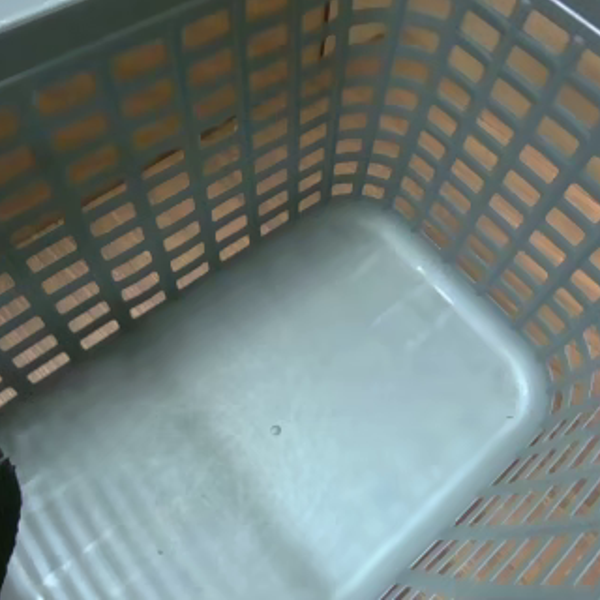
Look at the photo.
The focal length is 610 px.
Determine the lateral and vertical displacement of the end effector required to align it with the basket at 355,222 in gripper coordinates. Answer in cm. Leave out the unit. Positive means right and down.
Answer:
1.5, 10.8
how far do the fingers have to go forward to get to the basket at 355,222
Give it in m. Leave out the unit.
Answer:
0.369
